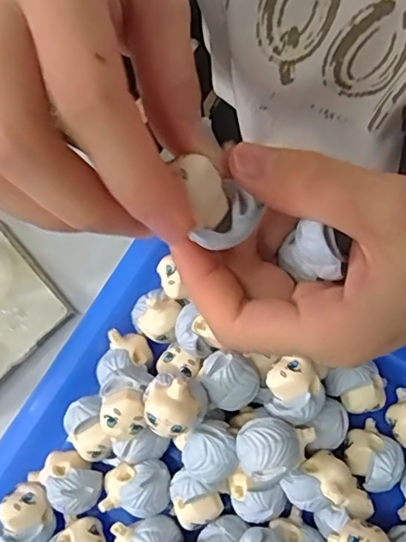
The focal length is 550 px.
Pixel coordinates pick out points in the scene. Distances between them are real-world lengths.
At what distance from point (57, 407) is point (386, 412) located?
0.143 meters

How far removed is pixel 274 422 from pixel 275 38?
15.4 cm

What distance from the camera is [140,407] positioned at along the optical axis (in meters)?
0.214

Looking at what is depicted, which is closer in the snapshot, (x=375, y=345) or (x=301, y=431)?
(x=375, y=345)

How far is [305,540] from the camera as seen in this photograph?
0.208 m

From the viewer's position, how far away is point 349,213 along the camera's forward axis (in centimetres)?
16.3

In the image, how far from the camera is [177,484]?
8.77 inches

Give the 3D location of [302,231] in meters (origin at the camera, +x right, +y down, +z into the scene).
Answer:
(0.031, -0.011, 0.172)

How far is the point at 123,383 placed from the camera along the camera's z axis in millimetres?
222

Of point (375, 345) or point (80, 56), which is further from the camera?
point (375, 345)

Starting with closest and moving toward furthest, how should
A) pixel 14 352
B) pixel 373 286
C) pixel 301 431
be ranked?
pixel 373 286
pixel 301 431
pixel 14 352

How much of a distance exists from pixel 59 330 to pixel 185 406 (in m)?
0.094

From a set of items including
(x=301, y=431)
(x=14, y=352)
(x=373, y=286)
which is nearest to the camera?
(x=373, y=286)

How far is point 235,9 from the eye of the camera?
0.237 m

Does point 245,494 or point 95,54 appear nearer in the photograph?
point 95,54

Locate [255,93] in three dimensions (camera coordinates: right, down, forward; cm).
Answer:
(2.4, -7.5, 24.8)

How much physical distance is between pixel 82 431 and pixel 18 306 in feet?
0.232

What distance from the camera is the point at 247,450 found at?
197mm

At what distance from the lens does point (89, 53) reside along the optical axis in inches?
5.56

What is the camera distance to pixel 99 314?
9.72 inches

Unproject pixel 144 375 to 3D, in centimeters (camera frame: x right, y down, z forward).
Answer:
(-2.3, 4.3, 22.2)

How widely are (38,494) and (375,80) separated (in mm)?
221

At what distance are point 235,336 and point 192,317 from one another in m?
0.050
